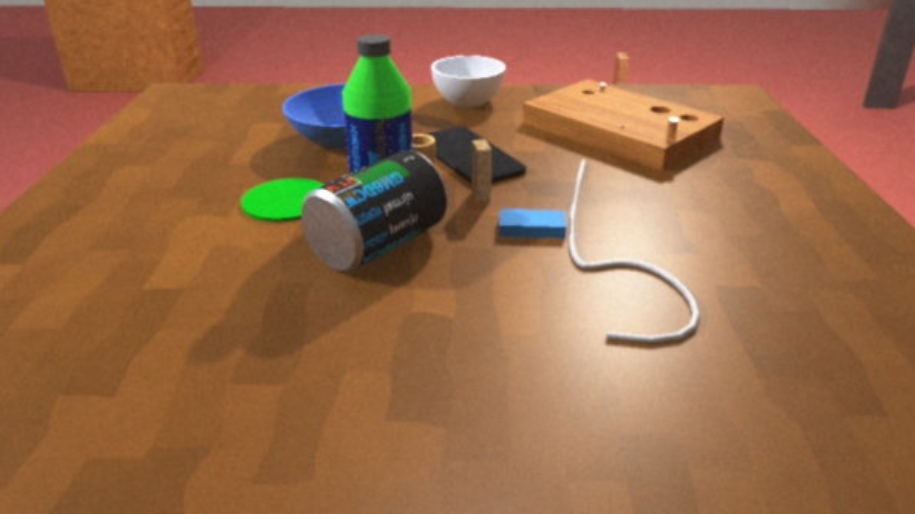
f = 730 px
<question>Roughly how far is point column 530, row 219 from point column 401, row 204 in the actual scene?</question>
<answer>13 cm</answer>
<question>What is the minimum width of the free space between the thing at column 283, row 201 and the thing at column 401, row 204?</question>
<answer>6 cm</answer>
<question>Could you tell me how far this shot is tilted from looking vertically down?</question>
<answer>58 degrees</answer>
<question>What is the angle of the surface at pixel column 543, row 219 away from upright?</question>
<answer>88 degrees</answer>
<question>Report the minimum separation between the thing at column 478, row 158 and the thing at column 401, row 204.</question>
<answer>7 cm</answer>
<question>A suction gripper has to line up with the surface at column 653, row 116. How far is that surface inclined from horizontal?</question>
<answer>6 degrees</answer>
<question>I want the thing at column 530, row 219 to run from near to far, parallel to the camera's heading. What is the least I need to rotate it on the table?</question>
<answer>86 degrees</answer>
